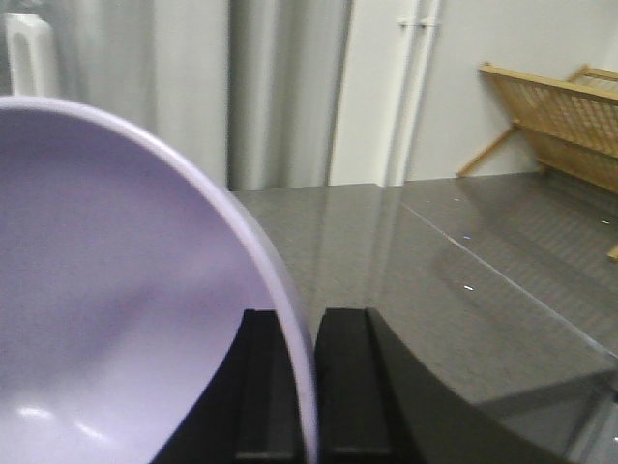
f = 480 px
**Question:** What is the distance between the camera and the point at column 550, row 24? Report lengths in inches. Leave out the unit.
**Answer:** 41.7

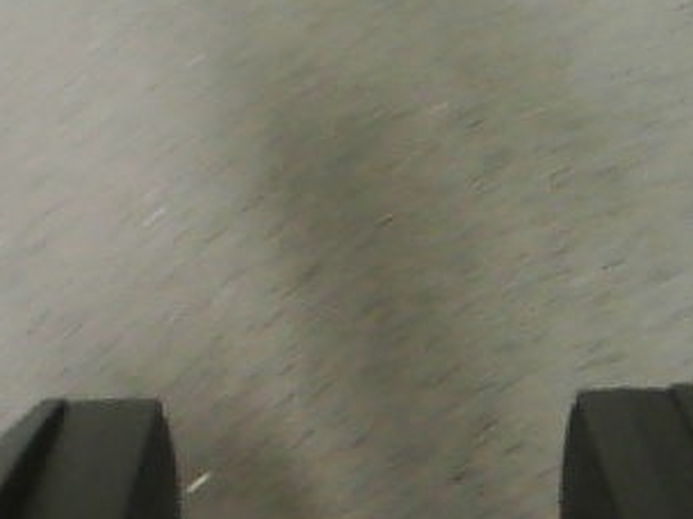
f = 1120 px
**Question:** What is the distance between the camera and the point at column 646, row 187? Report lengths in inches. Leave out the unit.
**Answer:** 14.7

